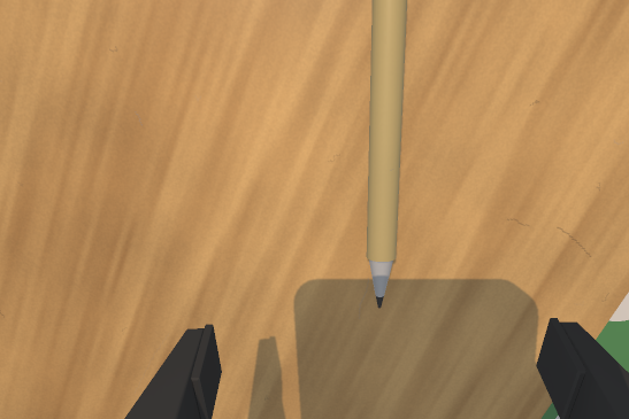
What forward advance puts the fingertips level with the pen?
5.3 cm along the approach axis.
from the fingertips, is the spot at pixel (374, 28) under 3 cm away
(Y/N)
N
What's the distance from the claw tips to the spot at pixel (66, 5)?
The gap is 11.7 cm.
